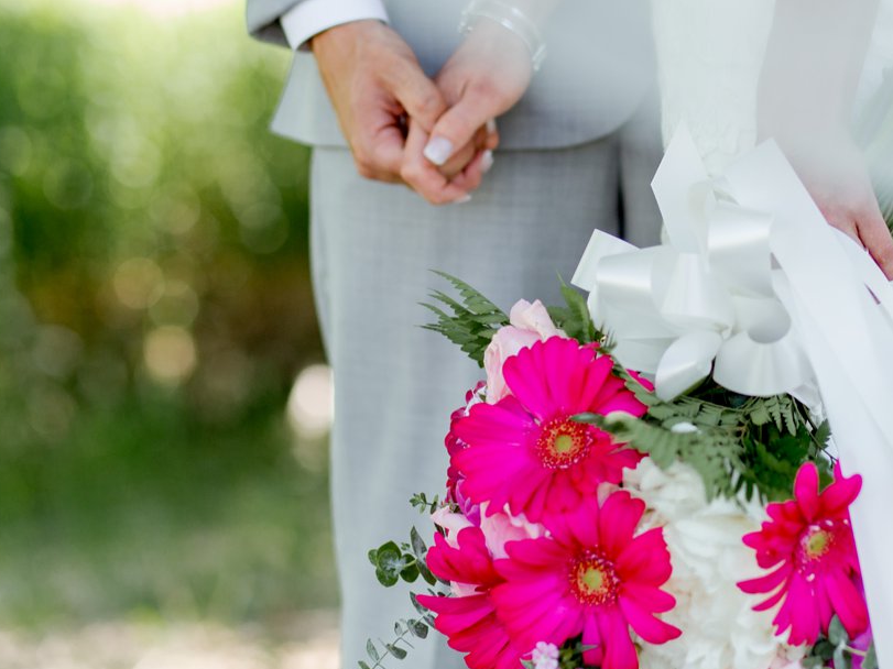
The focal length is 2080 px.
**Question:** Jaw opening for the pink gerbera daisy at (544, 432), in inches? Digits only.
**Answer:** 3.7

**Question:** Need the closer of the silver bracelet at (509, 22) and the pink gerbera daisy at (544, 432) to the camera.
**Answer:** pink gerbera daisy

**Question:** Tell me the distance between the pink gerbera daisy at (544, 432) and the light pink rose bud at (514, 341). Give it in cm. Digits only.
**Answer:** 6.7

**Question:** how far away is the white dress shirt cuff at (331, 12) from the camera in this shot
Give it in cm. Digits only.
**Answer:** 146.6

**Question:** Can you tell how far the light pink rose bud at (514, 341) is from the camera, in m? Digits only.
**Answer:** 1.073

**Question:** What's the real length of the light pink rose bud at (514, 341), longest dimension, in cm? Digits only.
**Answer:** 5.7

